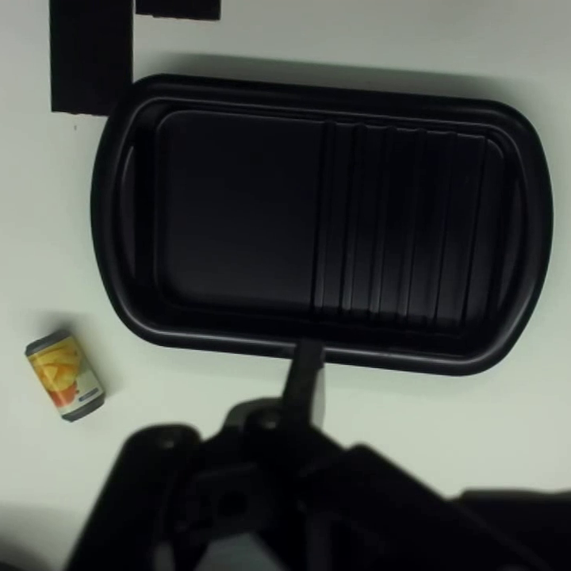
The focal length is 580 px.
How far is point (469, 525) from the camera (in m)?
0.078
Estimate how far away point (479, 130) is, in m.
0.313
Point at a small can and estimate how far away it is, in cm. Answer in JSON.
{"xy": [66, 376], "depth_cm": 35.3}
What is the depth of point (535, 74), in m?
0.320
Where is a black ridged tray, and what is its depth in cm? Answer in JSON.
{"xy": [324, 221], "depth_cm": 33.8}
